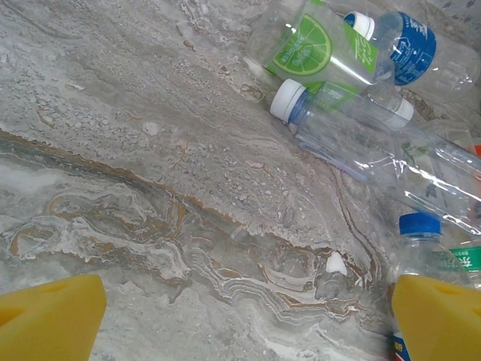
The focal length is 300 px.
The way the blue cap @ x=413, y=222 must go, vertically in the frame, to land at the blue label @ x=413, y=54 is up.
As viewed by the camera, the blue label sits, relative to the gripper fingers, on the right.
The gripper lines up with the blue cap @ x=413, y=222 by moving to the right.
